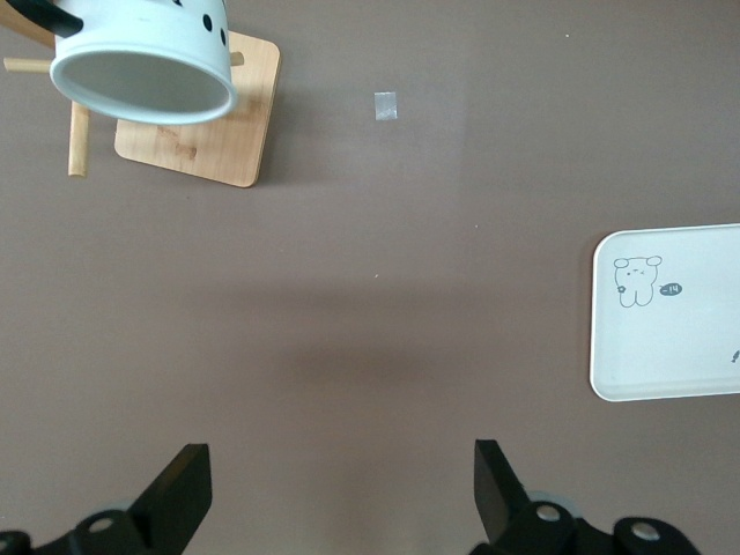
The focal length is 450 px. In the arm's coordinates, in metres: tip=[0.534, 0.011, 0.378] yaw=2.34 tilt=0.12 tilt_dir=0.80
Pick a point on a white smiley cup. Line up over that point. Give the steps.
White smiley cup: pixel (119, 63)
Spot straight below the gripper: (363, 268)
Gap right in the picture ≈ -0.133 m
Gap up in the picture ≈ 0.169 m
Picture right, in the arm's axes = (cos(yaw), sin(yaw)) = (cos(2.34), sin(2.34)) = (-0.696, 0.718)
Picture up, in the arm's axes = (-sin(yaw), cos(yaw)) = (-0.718, -0.696)
Move = gap right * picture right + gap up * picture up = -0.133 * (-0.696, 0.718) + 0.169 * (-0.718, -0.696) = (-0.029, -0.213) m
Goal = tip + move = (0.534, 0.011) + (-0.029, -0.213) = (0.505, -0.202) m
Length of the move = sqrt((-0.029)^2 + (-0.213)^2) = 0.215 m
Already lined up (within 0.02 m)? 0.215 >= 0.02, so no
